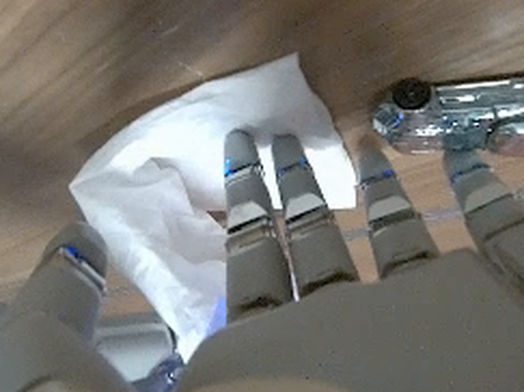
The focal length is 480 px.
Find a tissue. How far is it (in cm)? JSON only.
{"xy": [184, 190], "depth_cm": 19.9}
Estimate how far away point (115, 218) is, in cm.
19.0
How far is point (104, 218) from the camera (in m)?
0.190
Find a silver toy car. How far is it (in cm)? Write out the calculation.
Location: (497, 110)
Opposite edges: (492, 77), (501, 154)
Apparent size = sqrt((501 - 492)**2 + (154 - 77)**2) = 78 px
Actual size ~ 2.7 cm
Depth = focal length * actual size / apparent size = 480 * 2.7 / 78 = 16.6 cm
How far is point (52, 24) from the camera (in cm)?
15.0
